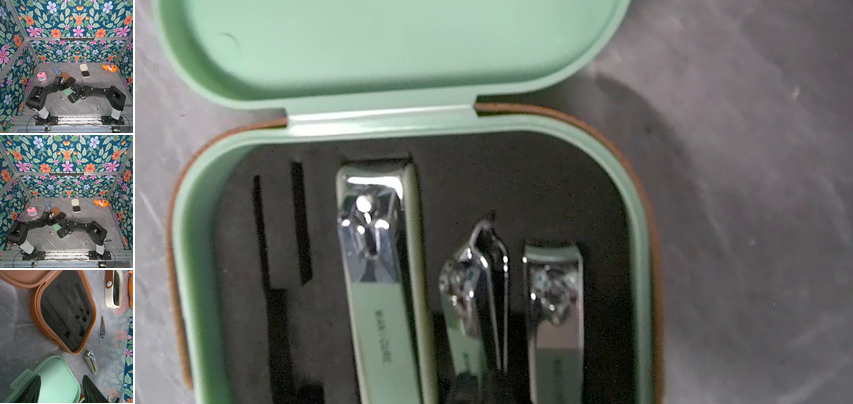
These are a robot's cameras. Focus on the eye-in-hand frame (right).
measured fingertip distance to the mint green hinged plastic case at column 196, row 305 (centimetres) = 7
